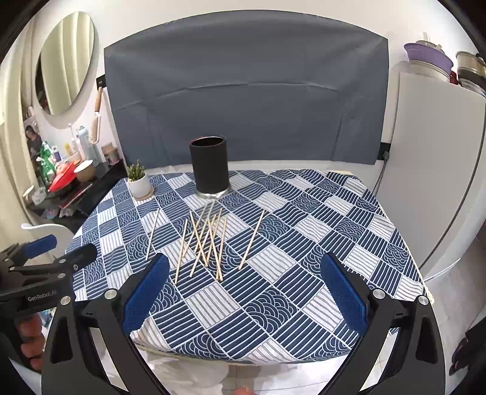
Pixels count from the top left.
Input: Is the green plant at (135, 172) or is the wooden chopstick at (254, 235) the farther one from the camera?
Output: That would be the green plant.
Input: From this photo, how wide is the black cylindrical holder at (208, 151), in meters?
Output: My estimate is 0.102 meters.
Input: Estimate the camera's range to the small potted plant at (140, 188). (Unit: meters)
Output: I'd estimate 0.547 meters.
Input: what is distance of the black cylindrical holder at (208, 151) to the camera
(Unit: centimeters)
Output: I'd say 47.9 centimeters.
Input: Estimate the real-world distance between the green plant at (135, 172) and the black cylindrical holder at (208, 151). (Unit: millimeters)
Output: It's about 266 millimeters.
